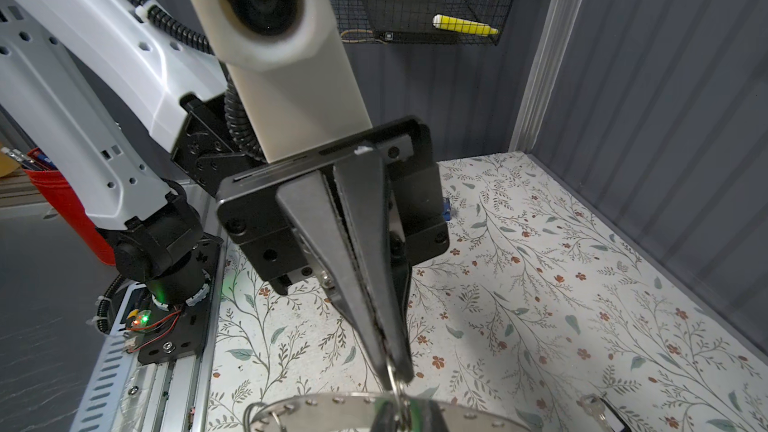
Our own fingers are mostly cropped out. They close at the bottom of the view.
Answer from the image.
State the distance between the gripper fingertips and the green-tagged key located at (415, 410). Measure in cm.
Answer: Approximately 0.6 cm.
